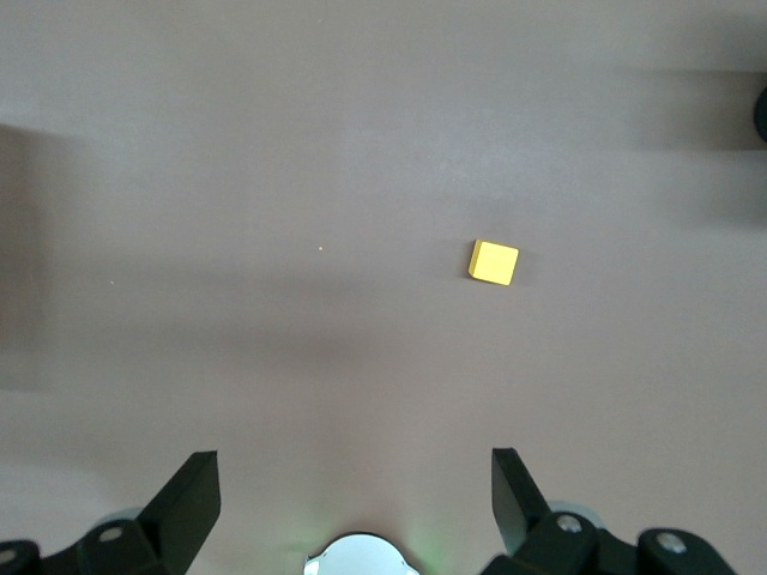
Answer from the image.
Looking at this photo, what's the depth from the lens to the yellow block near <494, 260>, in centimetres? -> 61.3 cm
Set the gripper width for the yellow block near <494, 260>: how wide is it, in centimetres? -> 5.7 cm
